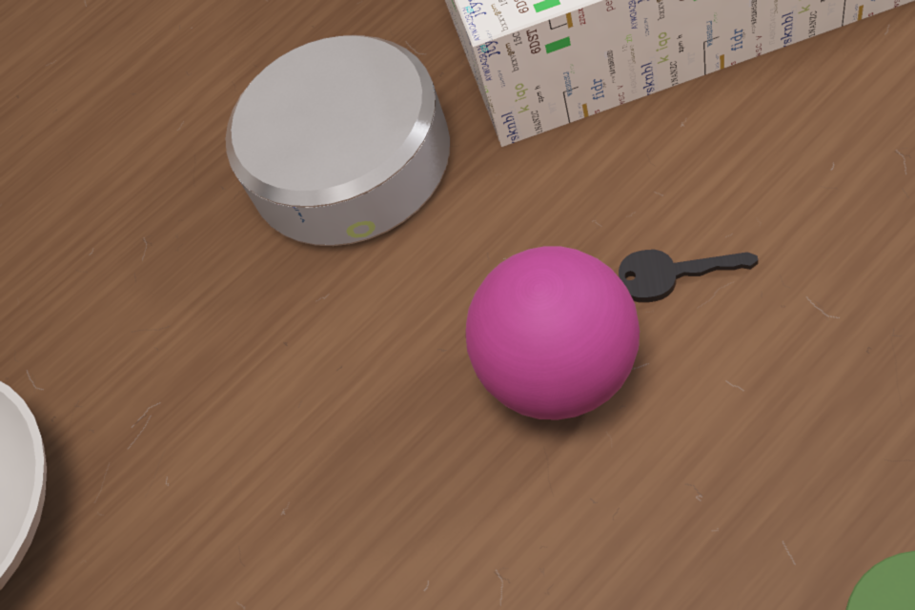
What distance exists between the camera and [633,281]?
15.54 inches

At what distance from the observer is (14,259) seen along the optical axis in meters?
0.469

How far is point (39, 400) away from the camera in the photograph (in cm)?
42.9

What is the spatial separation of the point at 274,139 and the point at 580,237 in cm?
12.3

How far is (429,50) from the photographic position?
48.0 cm

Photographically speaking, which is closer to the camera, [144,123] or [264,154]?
[264,154]

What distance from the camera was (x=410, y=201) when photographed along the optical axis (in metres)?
0.425

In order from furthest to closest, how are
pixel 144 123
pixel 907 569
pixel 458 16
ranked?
pixel 144 123 > pixel 458 16 > pixel 907 569

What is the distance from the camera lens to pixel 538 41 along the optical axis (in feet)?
1.317

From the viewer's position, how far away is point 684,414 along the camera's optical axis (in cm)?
36.9

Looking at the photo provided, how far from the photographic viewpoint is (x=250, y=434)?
40.1 cm

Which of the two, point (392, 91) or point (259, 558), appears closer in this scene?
point (259, 558)

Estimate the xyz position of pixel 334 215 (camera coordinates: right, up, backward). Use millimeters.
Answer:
(-46, 33, -414)

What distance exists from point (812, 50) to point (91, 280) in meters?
0.305

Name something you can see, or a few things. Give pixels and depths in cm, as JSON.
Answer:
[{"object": "ball", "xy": [552, 333], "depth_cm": 33.4}, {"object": "key", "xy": [664, 273], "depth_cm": 39.4}]

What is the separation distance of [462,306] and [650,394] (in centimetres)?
7.8

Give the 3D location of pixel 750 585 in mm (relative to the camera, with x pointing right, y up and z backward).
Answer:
(89, -85, -336)

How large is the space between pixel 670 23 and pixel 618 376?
0.146 meters
